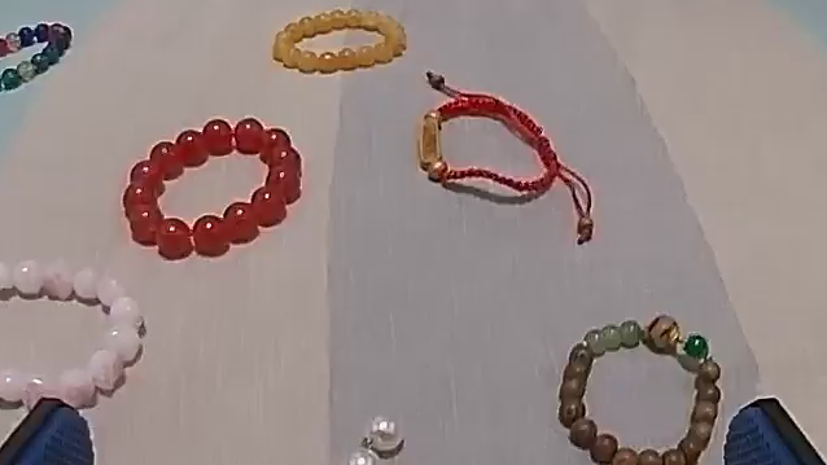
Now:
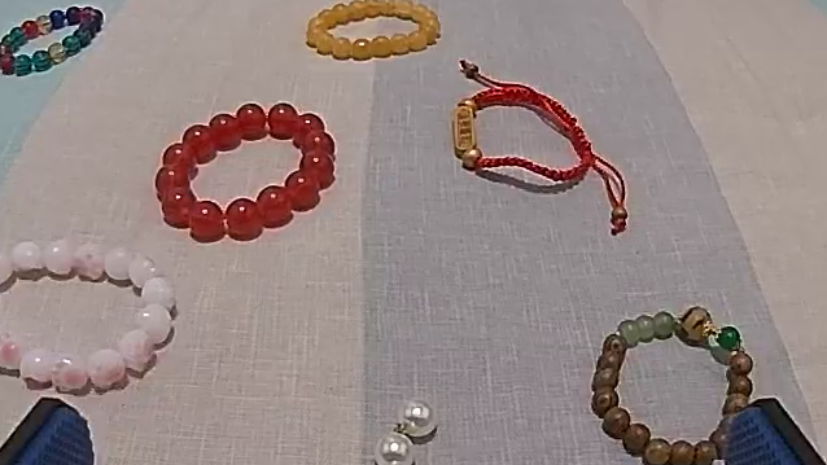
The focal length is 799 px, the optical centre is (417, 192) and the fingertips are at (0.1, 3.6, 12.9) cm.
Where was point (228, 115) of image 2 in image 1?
[195, 131]
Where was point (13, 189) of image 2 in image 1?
out of view
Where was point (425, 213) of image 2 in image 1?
[391, 227]
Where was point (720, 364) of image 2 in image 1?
[687, 372]
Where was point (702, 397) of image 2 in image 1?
[670, 405]
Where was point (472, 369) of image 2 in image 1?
[438, 383]
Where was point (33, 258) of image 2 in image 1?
[2, 278]
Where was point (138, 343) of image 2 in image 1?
[106, 363]
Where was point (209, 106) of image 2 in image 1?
[176, 123]
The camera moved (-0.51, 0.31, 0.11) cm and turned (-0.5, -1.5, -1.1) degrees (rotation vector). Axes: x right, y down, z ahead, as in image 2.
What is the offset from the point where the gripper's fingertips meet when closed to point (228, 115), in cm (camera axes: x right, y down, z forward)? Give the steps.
Match in image 1: (195, 131)
Lens distortion: too large to triangulate
Depth ~ 33.2 cm
Right of the camera = (x - centre x) * depth / focal length = (228 - 417) * 33.2 / 799 = -7.9 cm
Down from the camera = (y - centre y) * depth / focal length = (115 - 192) * 33.2 / 799 = -3.2 cm
From the fingertips = (right, down, depth) - fingertips = (-7.9, -3.2, 33.2) - (0.1, 3.6, 12.9) = (-8.0, -6.8, 20.3) cm
Between the fingers? no
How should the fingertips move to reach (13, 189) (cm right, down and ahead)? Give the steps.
Match in image 1: out of view, so can't triangulate
Depth ~ 29.8 cm
Right of the camera ~ -16.6 cm
Down from the camera ~ -0.1 cm
From the fingertips = (right, down, depth) - fingertips = (-16.6, -0.1, 29.8) - (0.1, 3.6, 12.9) = (-16.7, -3.7, 16.9) cm
Between the fingers? no
